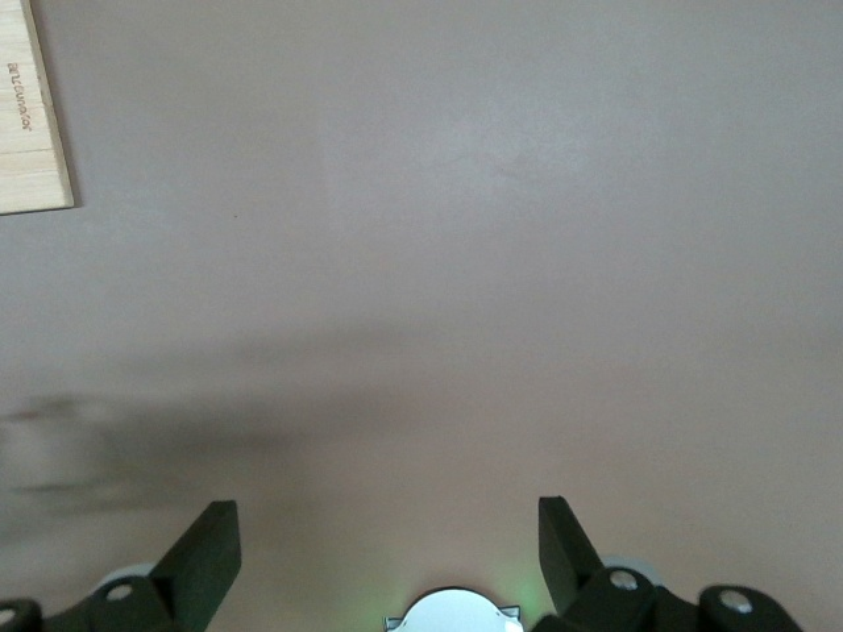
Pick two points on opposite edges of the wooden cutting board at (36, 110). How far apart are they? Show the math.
Physical size: about 18.5 cm
Opposite edges: (36, 38), (36, 210)
Apparent size = 210 - 38 = 172 px
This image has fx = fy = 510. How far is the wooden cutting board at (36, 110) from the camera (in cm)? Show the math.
Depth = focal length * physical size / apparent size = 510 * 18.5 / 172 = 54.9 cm
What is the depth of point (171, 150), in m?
0.584
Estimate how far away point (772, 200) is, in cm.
59.2
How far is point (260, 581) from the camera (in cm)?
68.9
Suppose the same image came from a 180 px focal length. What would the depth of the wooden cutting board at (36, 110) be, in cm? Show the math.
Depth = focal length * physical size / apparent size = 180 * 18.5 / 172 = 19.4 cm
